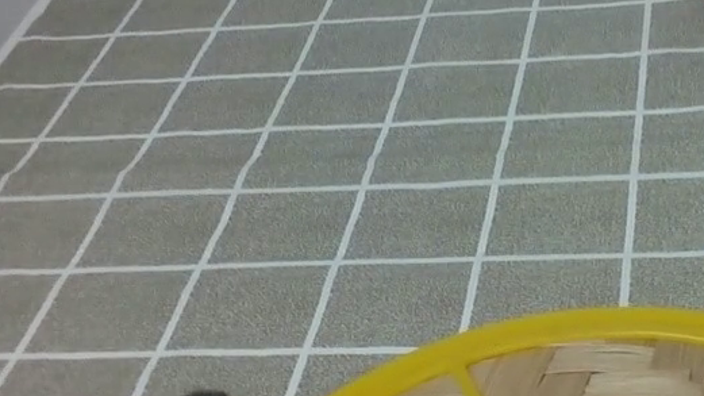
> What is the distance between the camera and the point at 360,12? Use millimetres.
about 559mm
> What is the distance between the camera and the point at 492,212? Use millimetres.
about 417mm
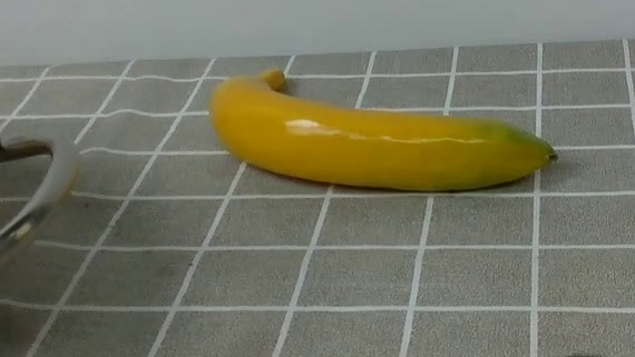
> What is the distance between the camera and the point at 136,61? Use millimetres.
about 623mm
> What is the distance between the camera and the point at 116,218? Use millimetres.
about 478mm
